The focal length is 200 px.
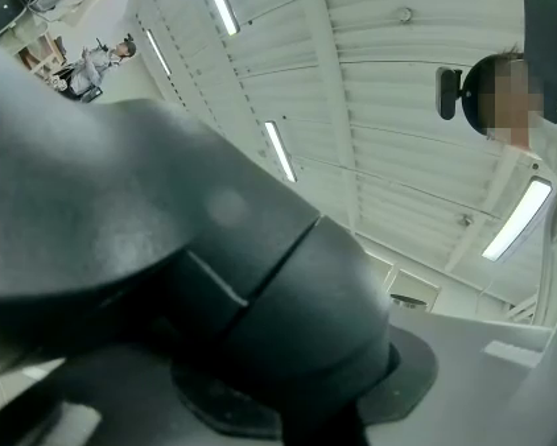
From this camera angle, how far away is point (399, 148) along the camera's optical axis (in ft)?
5.961

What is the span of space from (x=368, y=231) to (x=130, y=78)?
24.032 feet

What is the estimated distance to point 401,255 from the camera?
3127 mm

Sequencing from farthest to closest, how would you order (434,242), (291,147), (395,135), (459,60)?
(291,147)
(434,242)
(395,135)
(459,60)

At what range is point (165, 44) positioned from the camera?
3.224 metres

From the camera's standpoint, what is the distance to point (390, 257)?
3208mm

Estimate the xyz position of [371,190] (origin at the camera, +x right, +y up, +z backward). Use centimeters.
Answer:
(134.5, 45.0, -266.1)

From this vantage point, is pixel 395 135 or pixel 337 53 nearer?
pixel 337 53

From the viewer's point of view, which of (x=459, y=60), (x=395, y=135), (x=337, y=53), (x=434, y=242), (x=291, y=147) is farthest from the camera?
(x=291, y=147)

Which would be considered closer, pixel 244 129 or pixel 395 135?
pixel 395 135

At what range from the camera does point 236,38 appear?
2.048 meters

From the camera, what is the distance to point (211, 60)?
2.728 meters

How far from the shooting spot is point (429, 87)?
3.725 feet

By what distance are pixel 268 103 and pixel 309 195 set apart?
2.060 meters

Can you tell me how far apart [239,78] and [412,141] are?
9.032ft

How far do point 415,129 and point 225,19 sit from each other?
7.860 feet

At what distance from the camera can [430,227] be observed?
90.33 inches

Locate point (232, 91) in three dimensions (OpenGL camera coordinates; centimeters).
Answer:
(-84.2, 227.6, -300.9)

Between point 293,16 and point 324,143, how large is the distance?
163.3cm

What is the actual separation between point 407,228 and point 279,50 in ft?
9.968

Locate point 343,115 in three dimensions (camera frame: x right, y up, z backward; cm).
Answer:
(71.8, 118.8, -192.7)

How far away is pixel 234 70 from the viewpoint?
2.611 meters
